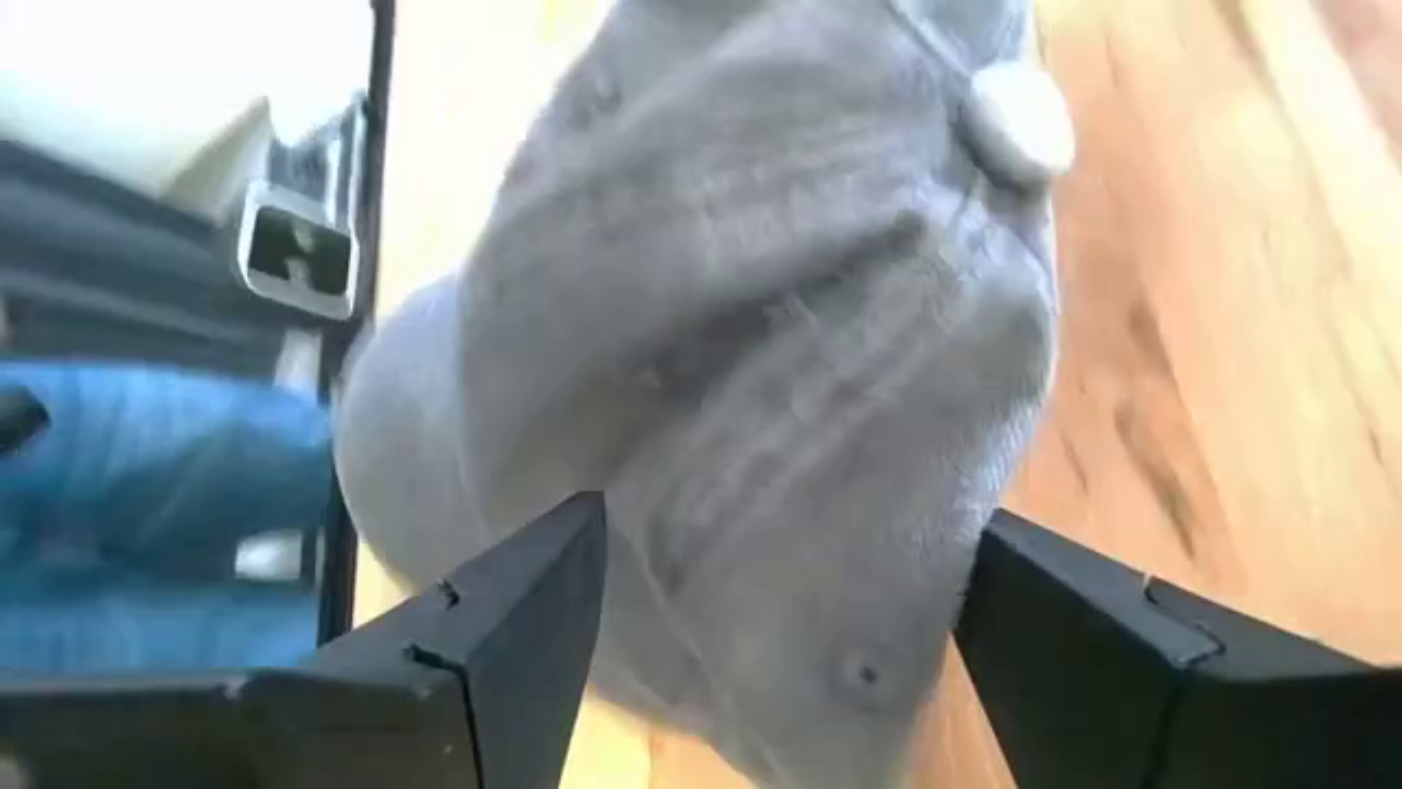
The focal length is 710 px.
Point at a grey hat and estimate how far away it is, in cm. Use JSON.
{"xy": [732, 340], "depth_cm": 9.9}
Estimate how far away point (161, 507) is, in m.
0.68
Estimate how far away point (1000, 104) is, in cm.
8.8
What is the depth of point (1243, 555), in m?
0.13
